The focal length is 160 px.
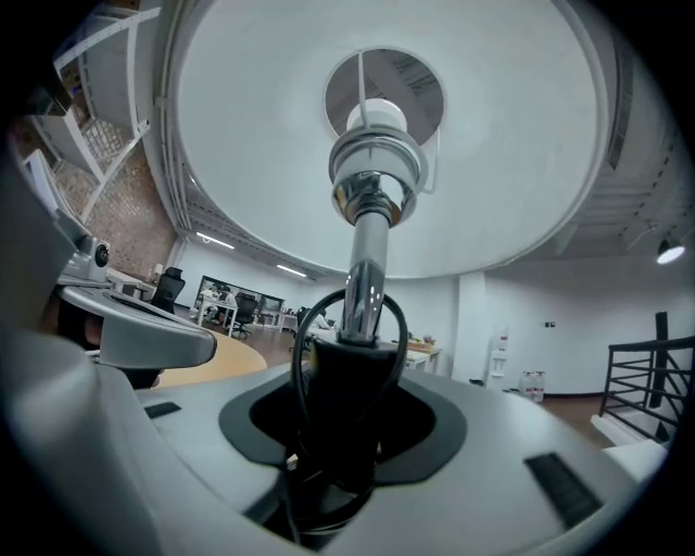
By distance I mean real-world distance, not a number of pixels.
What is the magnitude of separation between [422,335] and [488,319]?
1.367 metres

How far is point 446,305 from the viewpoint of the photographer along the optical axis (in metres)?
3.126

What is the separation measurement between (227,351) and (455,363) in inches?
135.01

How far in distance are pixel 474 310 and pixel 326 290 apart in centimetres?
428.7

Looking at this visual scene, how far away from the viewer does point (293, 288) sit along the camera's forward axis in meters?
5.941

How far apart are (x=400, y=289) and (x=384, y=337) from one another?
49.20 inches

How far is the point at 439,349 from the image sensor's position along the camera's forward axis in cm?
282.9

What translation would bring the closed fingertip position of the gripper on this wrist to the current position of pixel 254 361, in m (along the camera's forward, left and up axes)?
(0.611, 0.464, -0.382)

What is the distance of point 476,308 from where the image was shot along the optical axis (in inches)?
101.26

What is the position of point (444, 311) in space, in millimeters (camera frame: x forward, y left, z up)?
(3130, -2077, -744)

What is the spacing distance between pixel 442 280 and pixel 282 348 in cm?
396.6

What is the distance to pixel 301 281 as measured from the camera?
6.021 metres

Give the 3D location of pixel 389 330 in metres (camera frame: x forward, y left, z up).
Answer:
(3.831, -1.043, -1.341)

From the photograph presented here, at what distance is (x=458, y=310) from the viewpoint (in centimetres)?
294.0

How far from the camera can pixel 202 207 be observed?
10.255 ft

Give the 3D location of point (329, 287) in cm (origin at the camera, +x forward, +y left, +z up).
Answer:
(554.8, 58.9, -38.1)

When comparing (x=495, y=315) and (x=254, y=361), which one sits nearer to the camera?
(x=254, y=361)

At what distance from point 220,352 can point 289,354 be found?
2866 millimetres

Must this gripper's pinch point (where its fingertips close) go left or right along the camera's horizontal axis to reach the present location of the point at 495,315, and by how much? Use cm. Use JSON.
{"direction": "right", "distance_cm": 276.1}

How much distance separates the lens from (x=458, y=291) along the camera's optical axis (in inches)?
119.55

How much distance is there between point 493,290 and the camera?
8.201 feet
